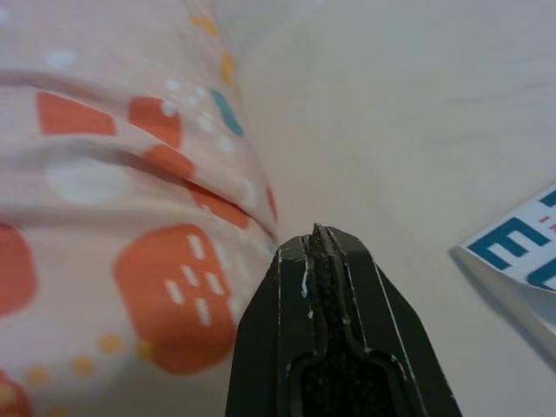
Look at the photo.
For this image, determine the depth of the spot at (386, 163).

approximately 258 mm

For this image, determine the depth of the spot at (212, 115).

approximately 165 mm

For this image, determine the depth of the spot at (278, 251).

approximately 95 mm

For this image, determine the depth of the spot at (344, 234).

approximately 92 mm

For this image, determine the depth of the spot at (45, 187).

approximately 102 mm

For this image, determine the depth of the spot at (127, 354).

approximately 92 mm

